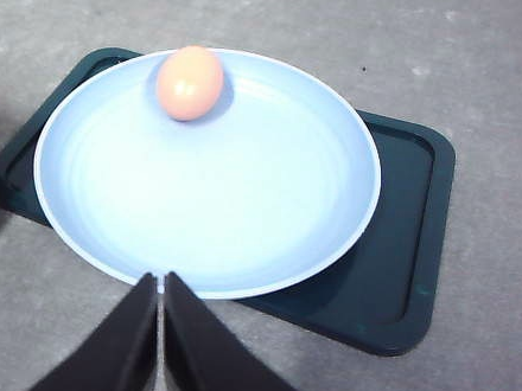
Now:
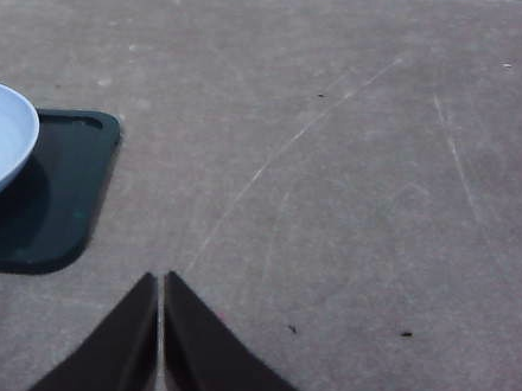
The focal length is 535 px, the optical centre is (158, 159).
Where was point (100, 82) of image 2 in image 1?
[415, 70]
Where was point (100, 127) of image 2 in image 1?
[432, 153]
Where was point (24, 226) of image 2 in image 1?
[357, 286]
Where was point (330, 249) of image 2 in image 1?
out of view
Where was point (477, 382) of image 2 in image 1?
out of view
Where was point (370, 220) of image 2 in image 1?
out of view
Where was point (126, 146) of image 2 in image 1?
[459, 183]
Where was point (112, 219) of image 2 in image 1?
[453, 296]
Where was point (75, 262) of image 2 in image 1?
[416, 348]
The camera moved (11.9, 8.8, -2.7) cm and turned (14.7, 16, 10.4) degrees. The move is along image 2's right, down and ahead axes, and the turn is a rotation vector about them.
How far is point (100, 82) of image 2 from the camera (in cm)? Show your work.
Match in image 1: (415, 70)
Lens distortion: small
With the camera's turn undone = (415, 70) rotated by (-14.7, -16, -10.4) degrees = (240, 182)
Disparity in x = 240 − 100 = 140 px
Pixels from centre = 240 − 158 = 82 px
Depth = (focal length × move right − pixels from centre × move ahead) / disparity = (535 × 11.9 − 82 × (-2.7)) / 140 = (6366.5 − (-221.4)) / 140 = 6587.9 / 140 = 47.1 cm
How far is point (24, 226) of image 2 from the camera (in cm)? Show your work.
Match in image 1: (357, 286)
Lens distortion: small
With the camera's turn undone = (357, 286) rotated by (-14.7, -16, -10.4) degrees = (241, 402)
Disparity in x = 241 − 24 = 217 px
Pixels from centre = 241 − 158 = 83 px
Depth = (focal length × move right − pixels from centre × move ahead) / disparity = (535 × 11.9 − 83 × (-2.7)) / 217 = (6366.5 − (-224.1)) / 217 = 6590.6 / 217 = 30.4 cm
